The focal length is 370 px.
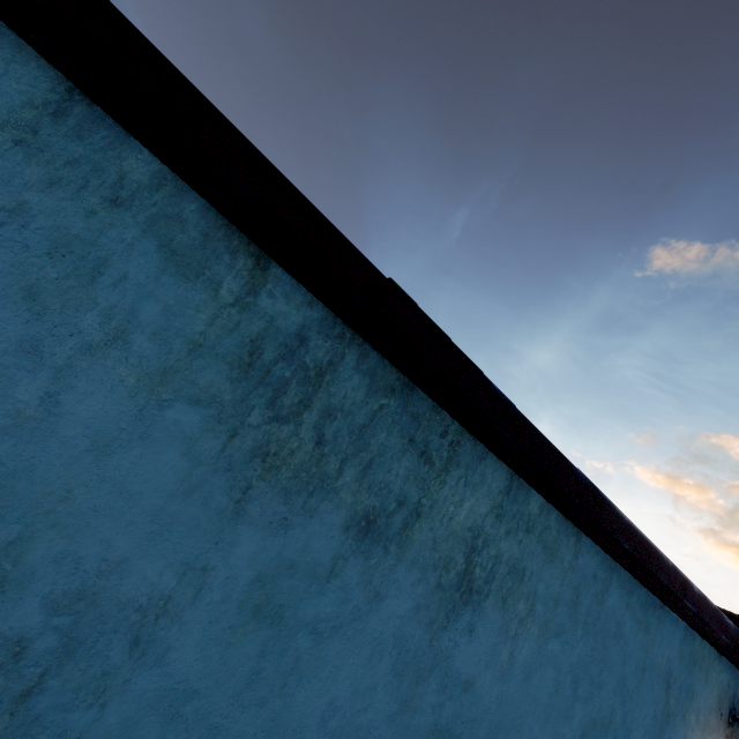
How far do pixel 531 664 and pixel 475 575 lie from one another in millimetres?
747

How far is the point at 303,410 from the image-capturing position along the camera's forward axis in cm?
153

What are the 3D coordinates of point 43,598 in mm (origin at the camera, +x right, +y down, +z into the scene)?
(-991, 697, 1123)

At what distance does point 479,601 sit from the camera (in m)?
1.96

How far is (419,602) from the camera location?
178 centimetres

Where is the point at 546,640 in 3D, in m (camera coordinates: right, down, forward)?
(1.06, 1.62, 2.21)

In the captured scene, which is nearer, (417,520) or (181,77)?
(181,77)

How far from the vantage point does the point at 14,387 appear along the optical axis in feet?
3.63

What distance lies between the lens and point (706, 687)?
3156 mm

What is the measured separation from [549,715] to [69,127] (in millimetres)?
3629

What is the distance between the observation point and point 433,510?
1.84 metres

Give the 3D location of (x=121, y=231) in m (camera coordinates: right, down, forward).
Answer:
(-0.84, -0.47, 1.25)

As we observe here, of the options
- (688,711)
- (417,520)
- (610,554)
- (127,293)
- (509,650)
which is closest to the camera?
(127,293)

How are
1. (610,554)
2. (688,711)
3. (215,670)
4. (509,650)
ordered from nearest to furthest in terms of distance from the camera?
(215,670), (509,650), (610,554), (688,711)

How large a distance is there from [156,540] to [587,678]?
2.78 metres

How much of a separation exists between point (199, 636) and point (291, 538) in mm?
436

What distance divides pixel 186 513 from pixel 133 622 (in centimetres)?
37

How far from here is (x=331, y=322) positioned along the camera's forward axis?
1.61m

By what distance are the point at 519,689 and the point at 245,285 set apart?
259 centimetres

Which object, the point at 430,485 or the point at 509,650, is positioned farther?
the point at 509,650

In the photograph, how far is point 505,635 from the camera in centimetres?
204

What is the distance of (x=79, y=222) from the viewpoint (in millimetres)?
1193

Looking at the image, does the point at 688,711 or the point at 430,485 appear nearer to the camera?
the point at 430,485
